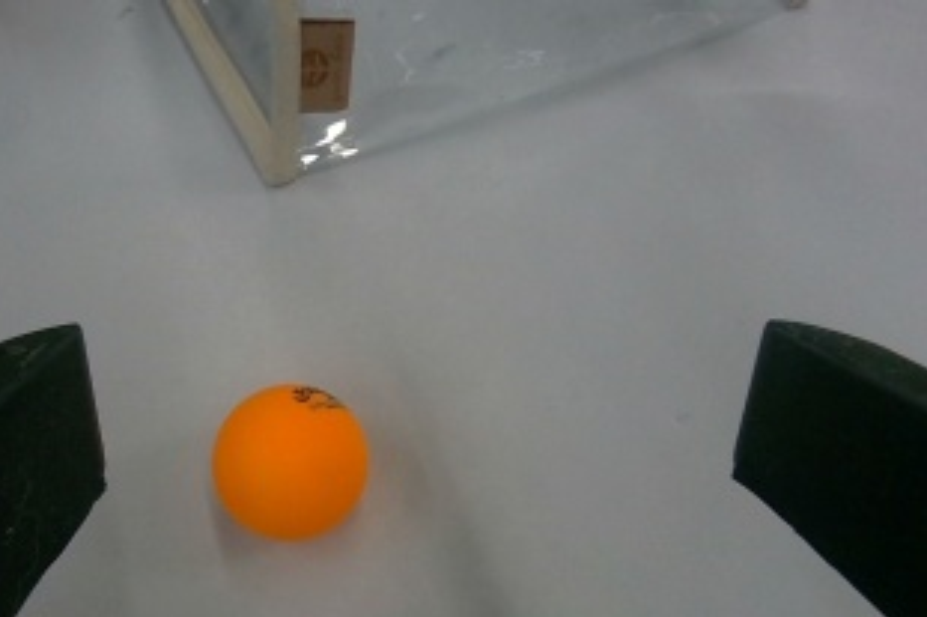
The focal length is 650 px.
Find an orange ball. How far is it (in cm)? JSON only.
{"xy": [290, 448], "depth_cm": 15.5}
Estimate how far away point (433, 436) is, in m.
0.192
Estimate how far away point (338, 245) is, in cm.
22.3
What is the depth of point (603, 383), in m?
0.199
